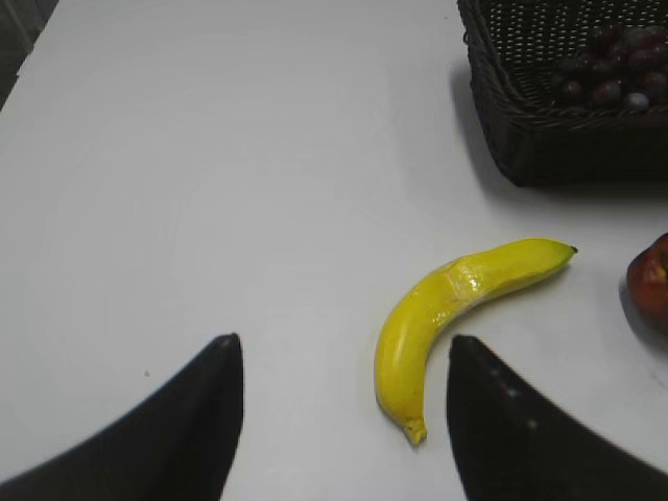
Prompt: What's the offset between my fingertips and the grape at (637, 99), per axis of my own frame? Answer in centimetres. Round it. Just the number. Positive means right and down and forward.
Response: (+21, -3, +28)

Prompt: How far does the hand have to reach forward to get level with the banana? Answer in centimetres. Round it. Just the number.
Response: 23

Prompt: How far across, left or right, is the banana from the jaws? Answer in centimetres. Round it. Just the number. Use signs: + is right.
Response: +9

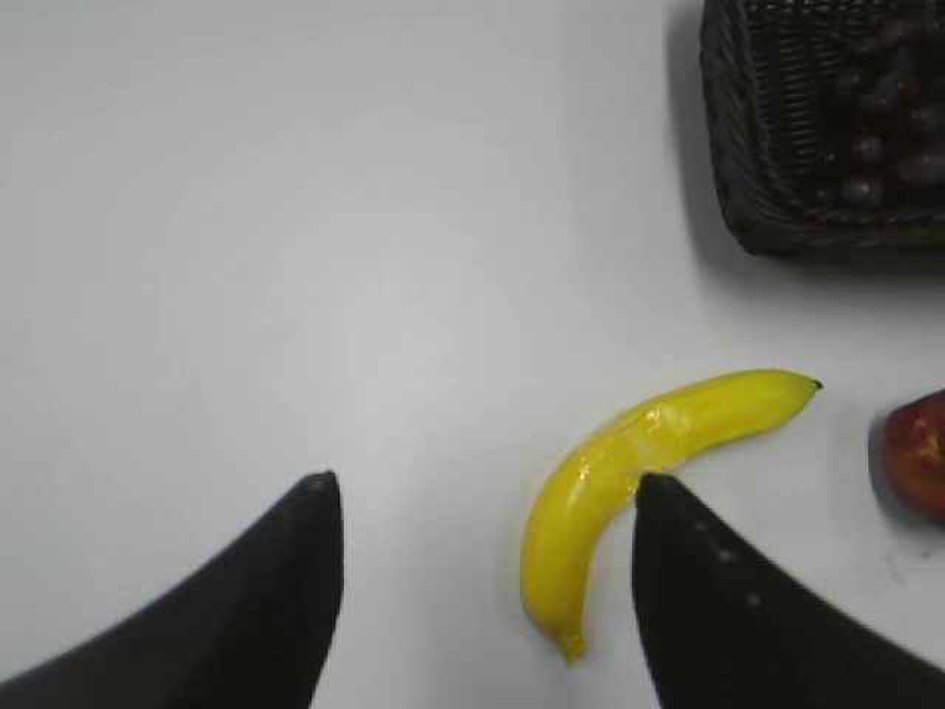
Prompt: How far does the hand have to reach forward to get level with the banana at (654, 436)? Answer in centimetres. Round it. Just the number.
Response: 22

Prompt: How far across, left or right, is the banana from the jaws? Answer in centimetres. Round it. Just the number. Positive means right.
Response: +9

